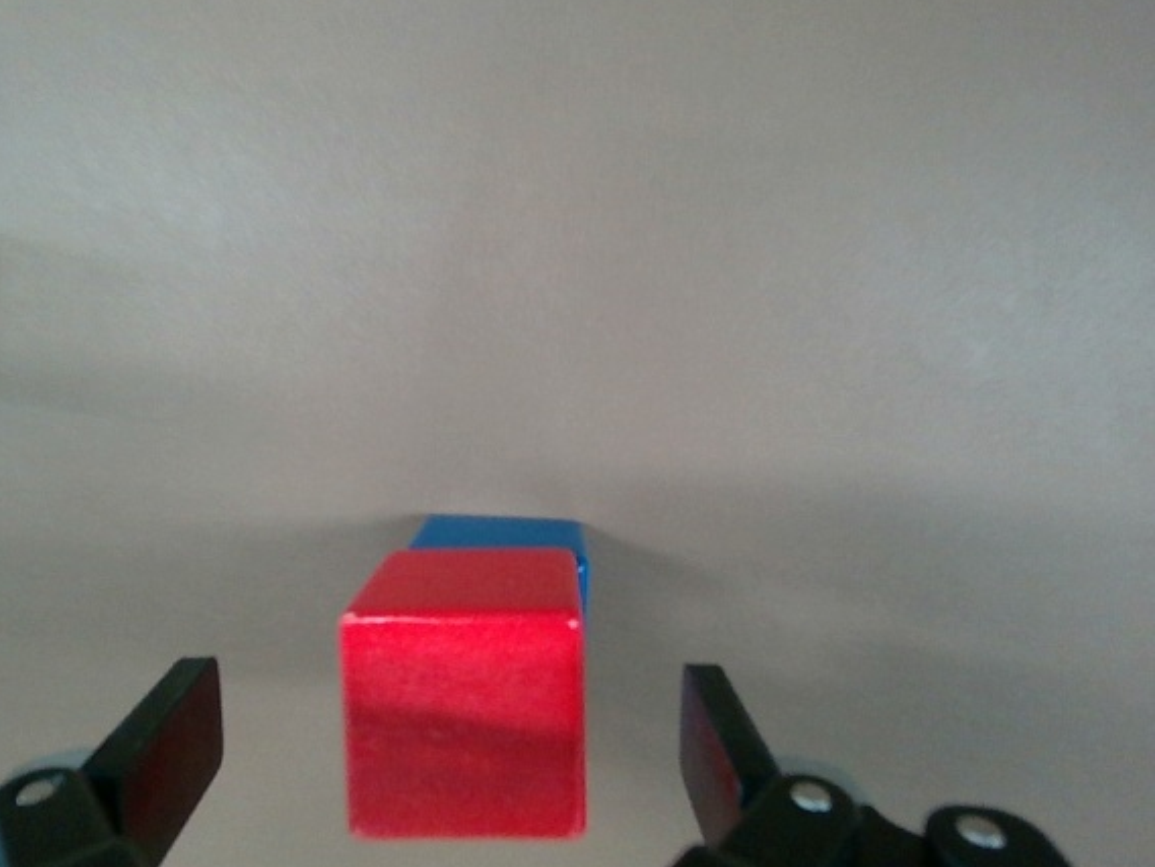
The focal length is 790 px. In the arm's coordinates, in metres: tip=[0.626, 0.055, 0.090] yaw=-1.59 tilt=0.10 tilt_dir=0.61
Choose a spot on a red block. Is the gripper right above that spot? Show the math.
Red block: pixel (457, 638)
Going straight down, the gripper lands at: (459, 683)
Error right in the picture ≈ 0.001 m
Error up in the picture ≈ 0.011 m
Picture right, in the arm's axes = (cos(yaw), sin(yaw)) = (cos(-1.59), sin(-1.59)) = (-0.019, -1.000)
Picture up, in the arm's axes = (-sin(yaw), cos(yaw)) = (1.000, -0.019)
Move = error right · picture right + error up · picture up = 0.001 · (-0.019, -1.000) + 0.011 · (1.000, -0.019) = (0.011, -0.001) m
New position = tip + move = (0.626, 0.055) + (0.011, -0.001) = (0.637, 0.054) m
Distance to move = √(0.011² + (-0.001)²) = 0.011 m
Lined up (within 0.02 m)? 0.011 < 0.02, so yes
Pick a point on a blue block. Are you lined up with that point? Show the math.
Blue block: pixel (445, 530)
Going straight down, the gripper lands at: (459, 683)
Error right in the picture ≈ -0.012 m
Error up in the picture ≈ 0.017 m
Picture right, in the arm's axes = (cos(yaw), sin(yaw)) = (cos(-1.59), sin(-1.59)) = (-0.019, -1.000)
Picture up, in the arm's axes = (-sin(yaw), cos(yaw)) = (1.000, -0.019)
Move = error right · picture right + error up · picture up = -0.012 · (-0.019, -1.000) + 0.017 · (1.000, -0.019) = (0.017, 0.012) m
New position = tip + move = (0.626, 0.055) + (0.017, 0.012) = (0.643, 0.067) m
Distance to move = √(0.017² + 0.012²) = 0.021 m
Lined up (within 0.02 m)? 0.021 ≥ 0.02, so no
